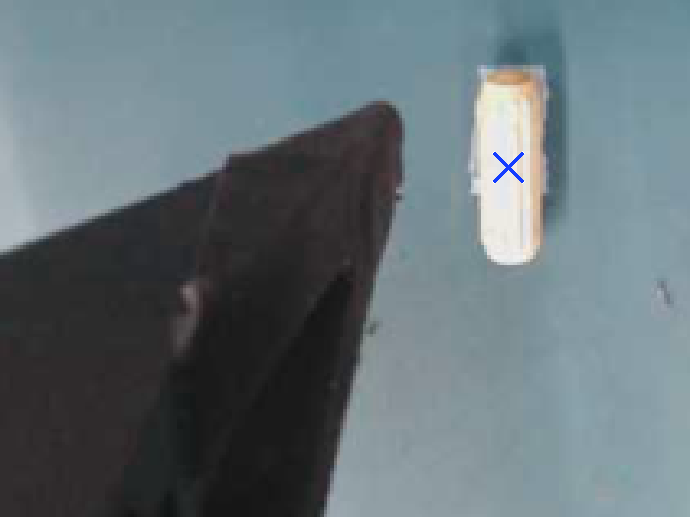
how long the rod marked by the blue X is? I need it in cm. 2.5 cm
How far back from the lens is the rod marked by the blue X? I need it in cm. 18.3 cm
